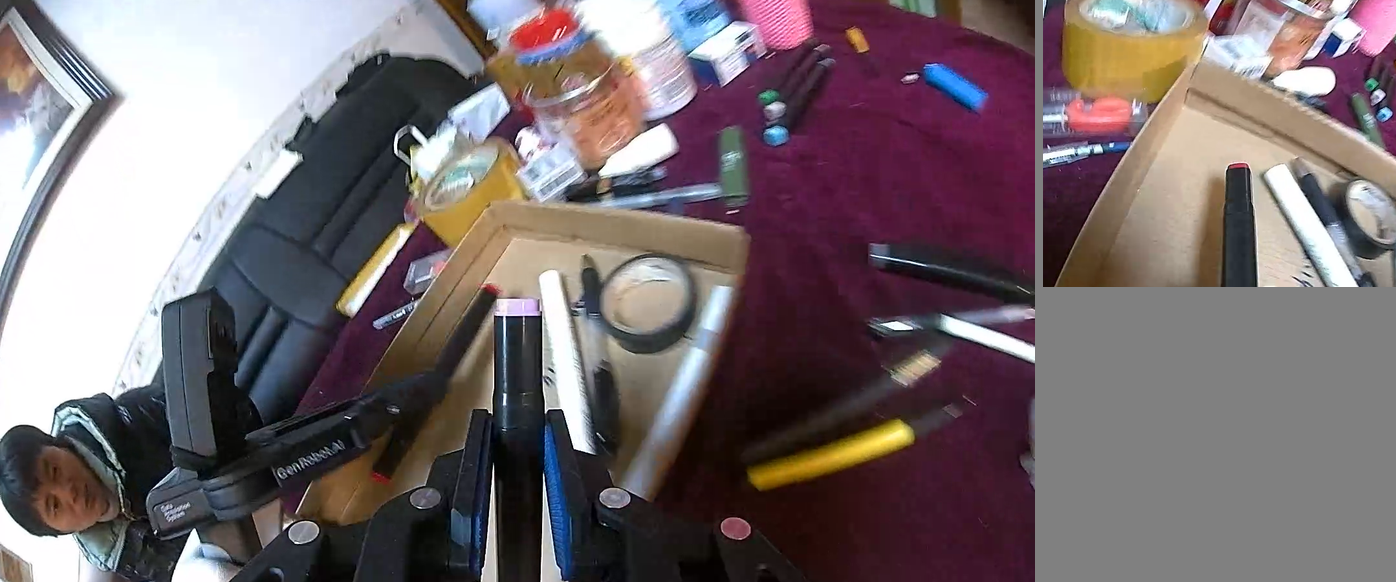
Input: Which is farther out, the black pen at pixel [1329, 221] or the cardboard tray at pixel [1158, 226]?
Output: the black pen
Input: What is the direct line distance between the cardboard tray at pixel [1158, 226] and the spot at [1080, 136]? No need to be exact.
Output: approximately 75 mm
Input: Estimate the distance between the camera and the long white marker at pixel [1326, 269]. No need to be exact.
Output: approximately 166 mm
